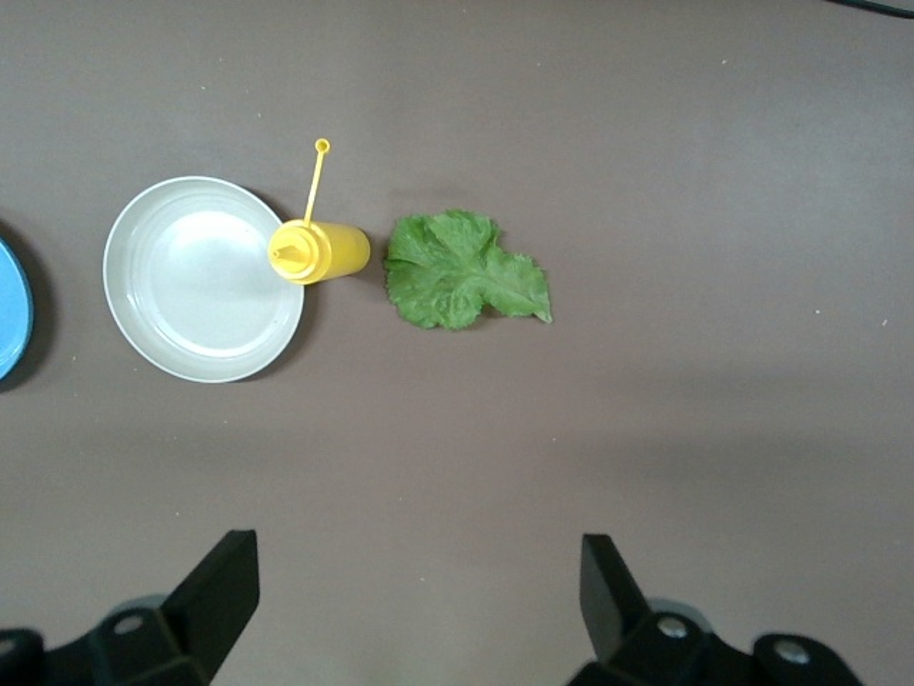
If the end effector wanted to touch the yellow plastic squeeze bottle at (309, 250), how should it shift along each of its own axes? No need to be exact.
9 centimetres left, 10 centimetres up, 24 centimetres forward
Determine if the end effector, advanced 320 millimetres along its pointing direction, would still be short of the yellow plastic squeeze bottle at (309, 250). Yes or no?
No
